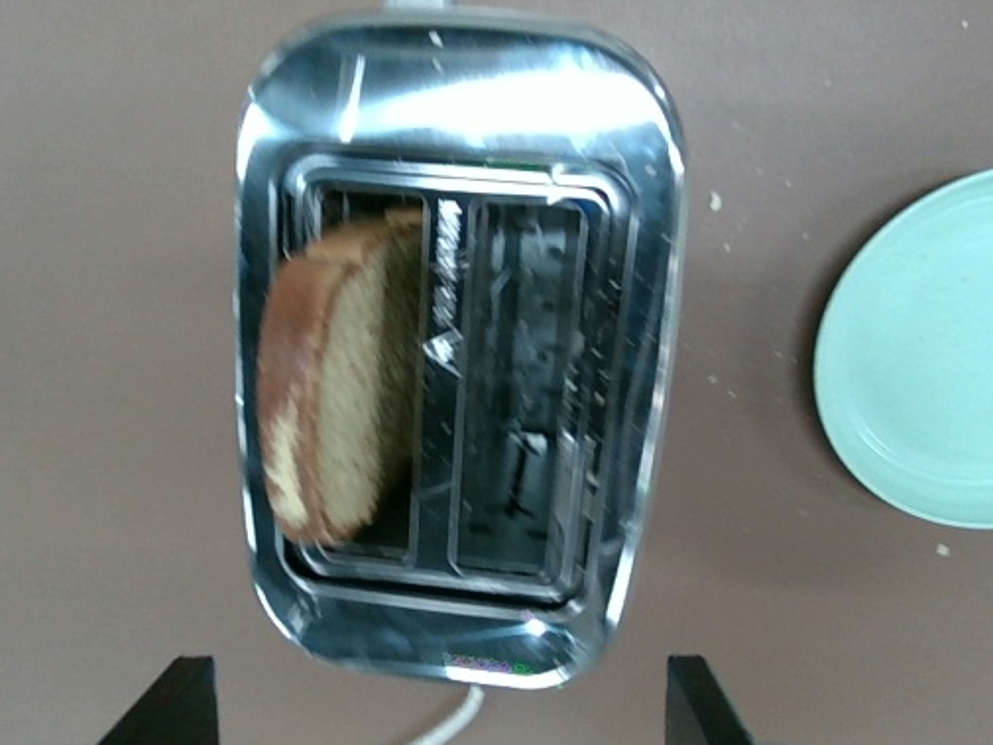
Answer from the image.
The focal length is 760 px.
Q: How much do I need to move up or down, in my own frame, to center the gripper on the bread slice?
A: 2.7 in up
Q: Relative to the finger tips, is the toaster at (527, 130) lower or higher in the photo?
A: higher
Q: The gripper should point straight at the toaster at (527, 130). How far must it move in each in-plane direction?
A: 0.8 in to the right / 5.3 in up
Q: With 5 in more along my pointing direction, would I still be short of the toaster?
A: no
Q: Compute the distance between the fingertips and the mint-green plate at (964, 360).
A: 14.8 in
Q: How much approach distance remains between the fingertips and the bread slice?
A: 3.1 in
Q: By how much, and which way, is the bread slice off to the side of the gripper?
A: 1.5 in to the left
